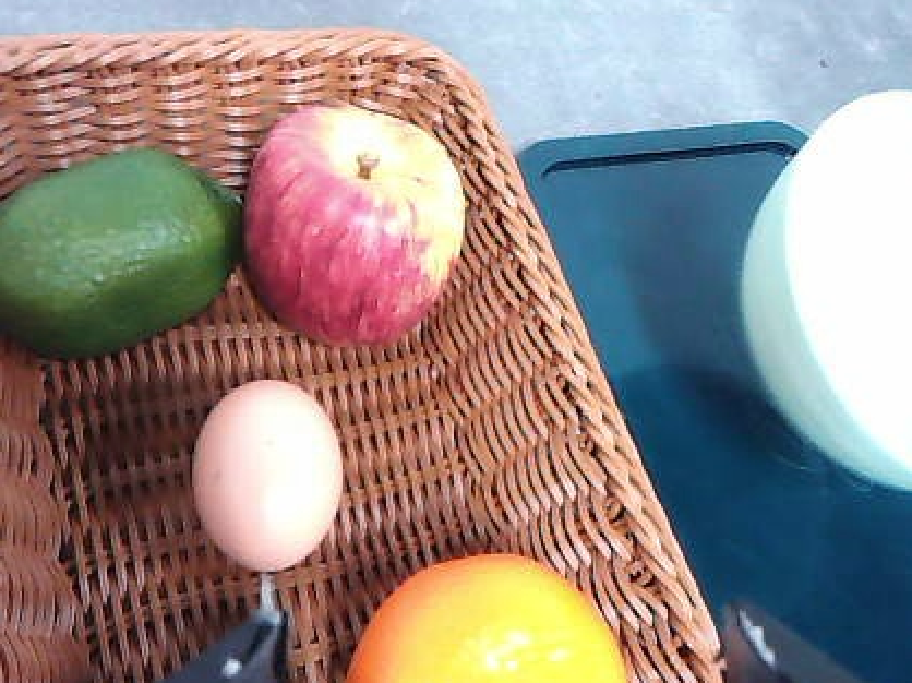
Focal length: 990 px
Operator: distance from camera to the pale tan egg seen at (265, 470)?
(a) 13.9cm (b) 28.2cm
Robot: b
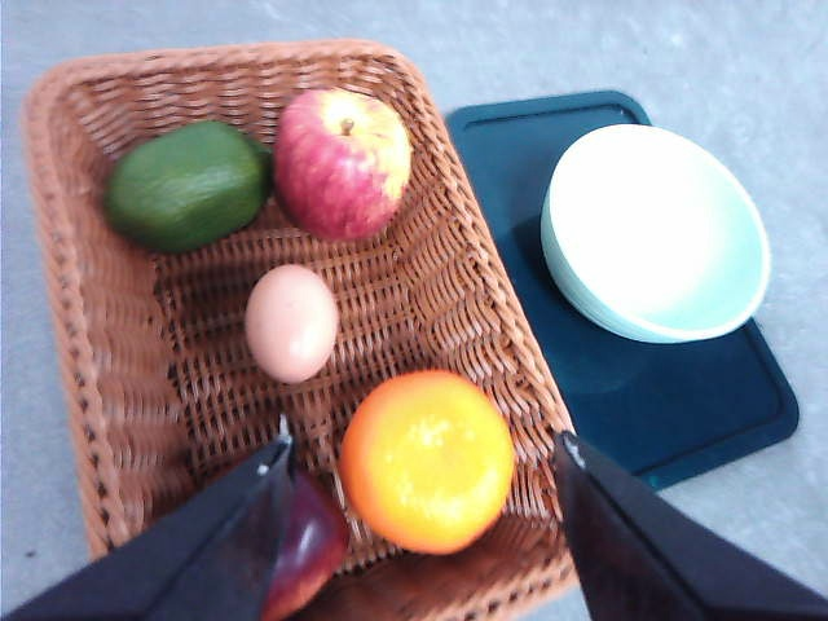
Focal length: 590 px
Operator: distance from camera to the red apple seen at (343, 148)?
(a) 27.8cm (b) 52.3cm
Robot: a
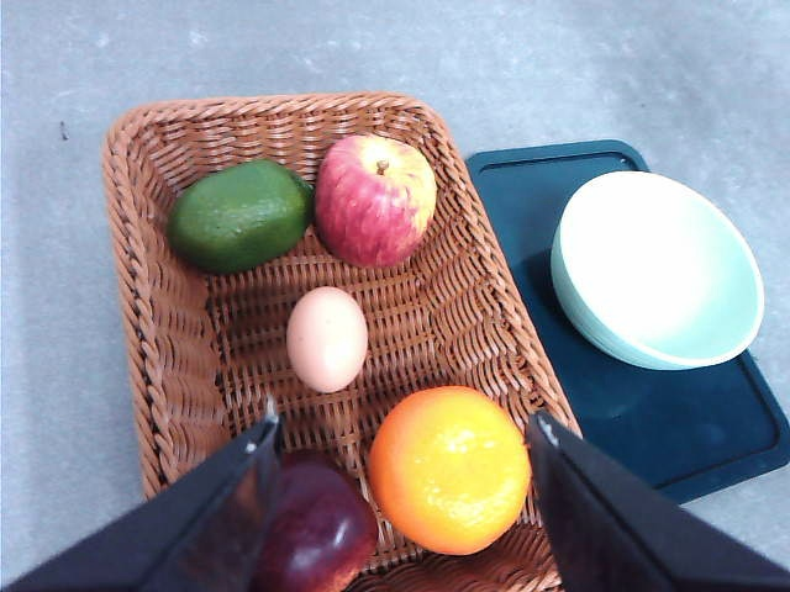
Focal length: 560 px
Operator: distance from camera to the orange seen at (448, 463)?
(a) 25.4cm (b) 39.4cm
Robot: a
